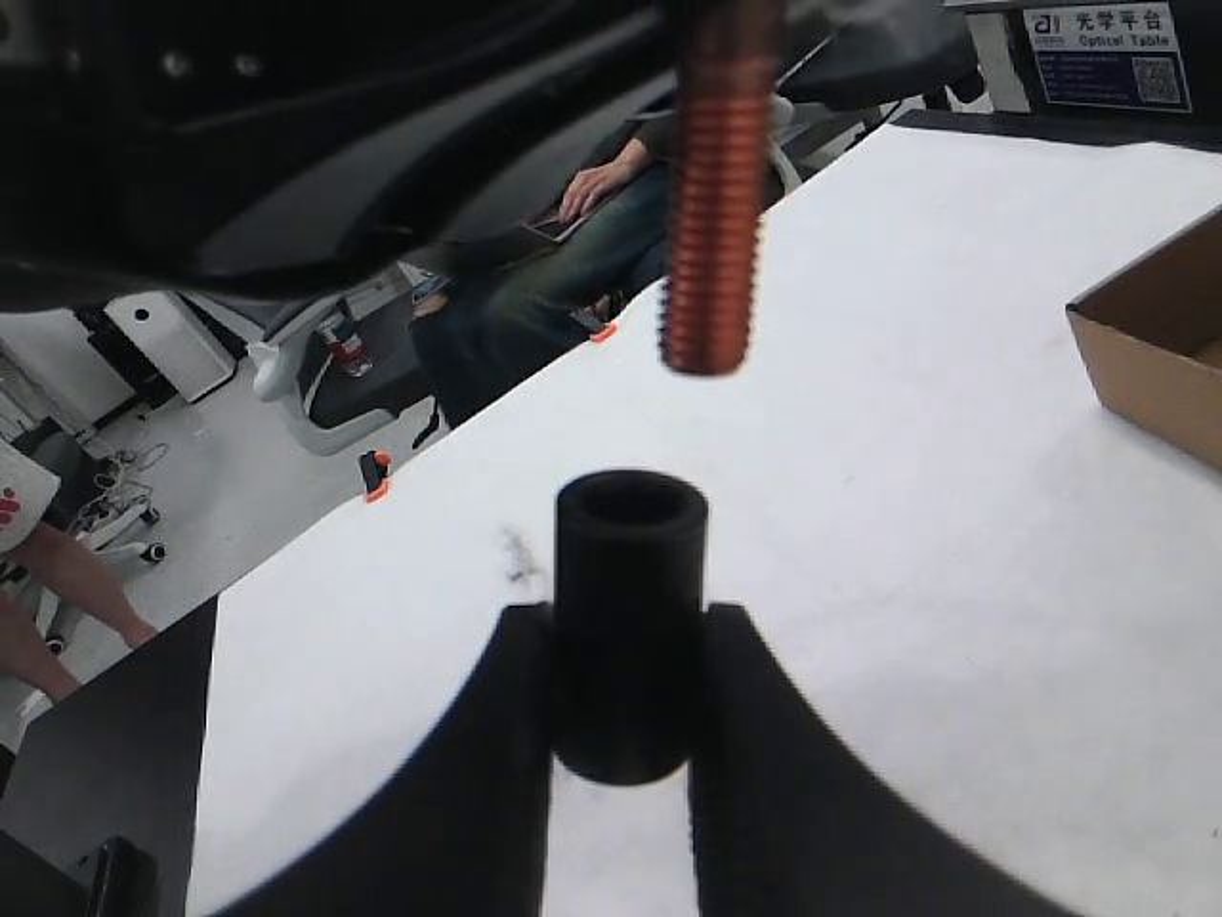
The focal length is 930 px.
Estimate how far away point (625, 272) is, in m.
1.500
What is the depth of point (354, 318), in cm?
219.1
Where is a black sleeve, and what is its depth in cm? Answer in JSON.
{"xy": [631, 619], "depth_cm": 10.1}
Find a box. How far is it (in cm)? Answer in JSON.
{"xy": [1161, 354], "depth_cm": 31.1}
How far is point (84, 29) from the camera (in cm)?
9.3
